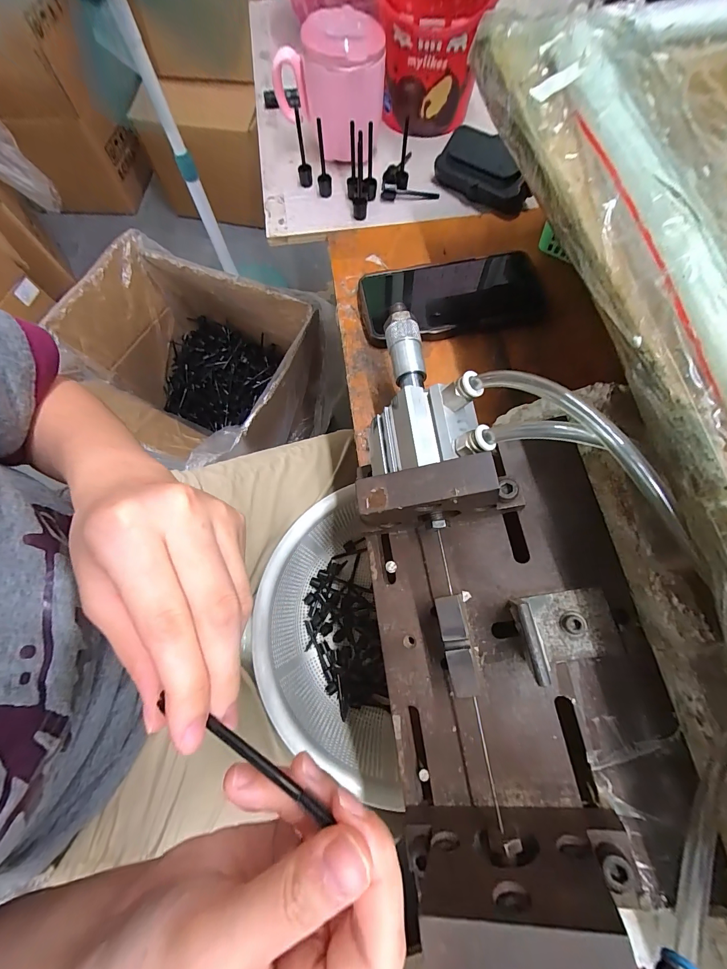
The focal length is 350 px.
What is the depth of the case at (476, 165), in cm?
36.0
